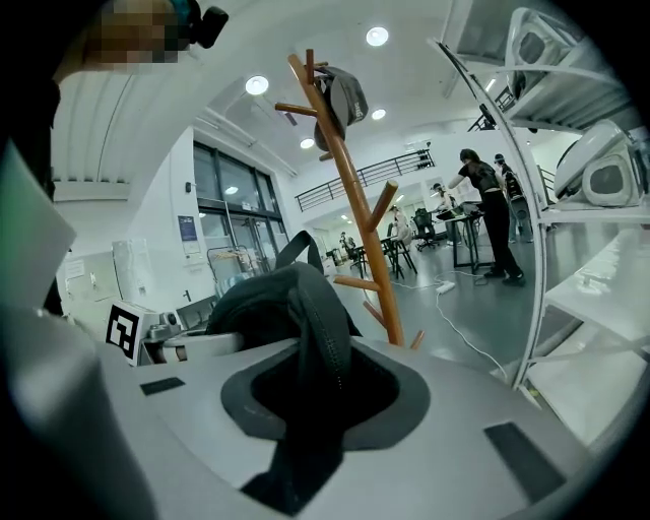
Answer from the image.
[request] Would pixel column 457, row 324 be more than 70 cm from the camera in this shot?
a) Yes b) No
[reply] a
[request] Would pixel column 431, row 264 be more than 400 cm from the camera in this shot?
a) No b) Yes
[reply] a
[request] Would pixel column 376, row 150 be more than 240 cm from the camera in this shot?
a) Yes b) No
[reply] a
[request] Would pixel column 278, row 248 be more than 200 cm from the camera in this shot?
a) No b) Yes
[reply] b
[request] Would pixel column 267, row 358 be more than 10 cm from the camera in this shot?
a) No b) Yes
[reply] a
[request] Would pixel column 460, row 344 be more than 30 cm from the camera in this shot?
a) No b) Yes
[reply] b
